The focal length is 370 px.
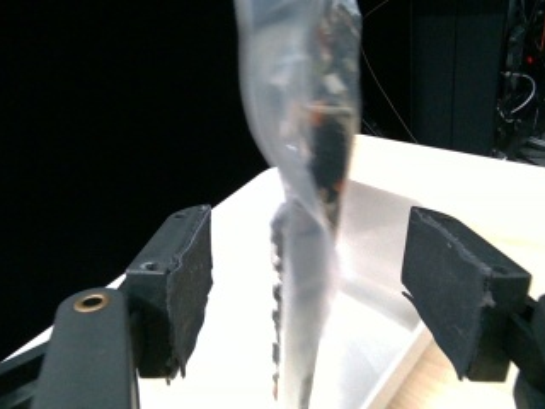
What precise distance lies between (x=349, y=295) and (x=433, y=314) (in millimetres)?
202

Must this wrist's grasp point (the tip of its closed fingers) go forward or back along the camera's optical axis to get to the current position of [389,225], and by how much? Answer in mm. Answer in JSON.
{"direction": "forward", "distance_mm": 127}

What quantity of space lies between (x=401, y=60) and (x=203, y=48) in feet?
2.031

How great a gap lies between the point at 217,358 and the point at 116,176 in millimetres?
777

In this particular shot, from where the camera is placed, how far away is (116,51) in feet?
2.788

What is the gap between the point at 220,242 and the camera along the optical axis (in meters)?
0.261

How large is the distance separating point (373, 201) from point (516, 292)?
0.569ft

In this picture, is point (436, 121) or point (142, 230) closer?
point (142, 230)

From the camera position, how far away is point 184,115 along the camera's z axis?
3.342 ft

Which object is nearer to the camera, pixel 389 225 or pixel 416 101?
pixel 389 225

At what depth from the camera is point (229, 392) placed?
0.814 ft

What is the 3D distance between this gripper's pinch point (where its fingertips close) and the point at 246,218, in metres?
0.164

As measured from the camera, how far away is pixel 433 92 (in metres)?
1.174

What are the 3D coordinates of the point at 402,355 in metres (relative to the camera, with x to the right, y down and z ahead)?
(0.066, 0.076, 0.186)

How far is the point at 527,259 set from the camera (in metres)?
0.273

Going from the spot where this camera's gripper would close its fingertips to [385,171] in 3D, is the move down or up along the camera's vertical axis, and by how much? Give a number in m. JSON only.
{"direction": "up", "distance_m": 0.043}

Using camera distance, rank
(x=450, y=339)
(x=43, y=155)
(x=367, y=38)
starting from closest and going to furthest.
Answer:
(x=450, y=339), (x=43, y=155), (x=367, y=38)

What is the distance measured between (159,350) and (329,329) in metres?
0.212

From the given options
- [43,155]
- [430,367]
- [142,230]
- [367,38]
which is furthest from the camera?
[367,38]

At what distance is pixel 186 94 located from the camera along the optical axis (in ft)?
3.302

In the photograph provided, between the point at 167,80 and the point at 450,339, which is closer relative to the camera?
the point at 450,339

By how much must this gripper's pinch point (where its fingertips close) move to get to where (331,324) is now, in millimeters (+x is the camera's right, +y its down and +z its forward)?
(34, 81, 157)

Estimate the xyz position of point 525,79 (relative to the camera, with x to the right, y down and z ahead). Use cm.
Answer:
(91.0, -45.1, 132.3)

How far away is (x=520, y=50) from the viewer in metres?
1.317

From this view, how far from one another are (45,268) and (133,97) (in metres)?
0.460

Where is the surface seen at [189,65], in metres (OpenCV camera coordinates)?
(-0.221, -0.371, 0.987)

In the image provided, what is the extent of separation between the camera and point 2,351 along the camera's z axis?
0.853m
